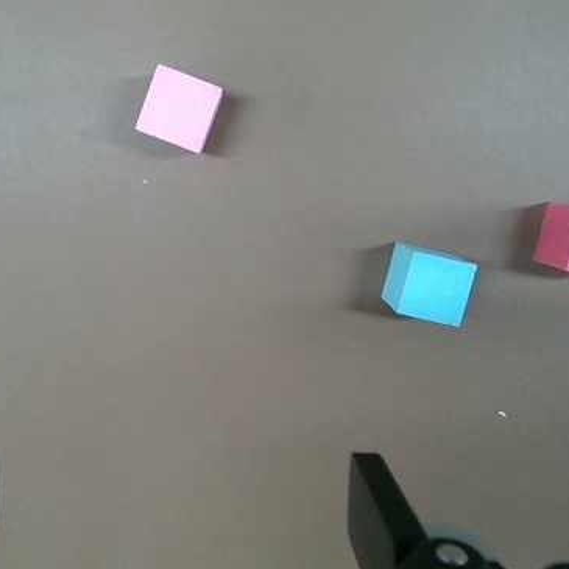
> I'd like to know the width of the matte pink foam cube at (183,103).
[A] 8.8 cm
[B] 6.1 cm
[B]
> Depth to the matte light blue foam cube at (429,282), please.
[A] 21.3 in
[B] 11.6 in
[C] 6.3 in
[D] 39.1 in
[A]
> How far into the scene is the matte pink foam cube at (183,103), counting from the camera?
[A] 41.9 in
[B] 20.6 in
[B]
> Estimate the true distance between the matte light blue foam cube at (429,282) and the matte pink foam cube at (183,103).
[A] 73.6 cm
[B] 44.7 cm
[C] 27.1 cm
[C]
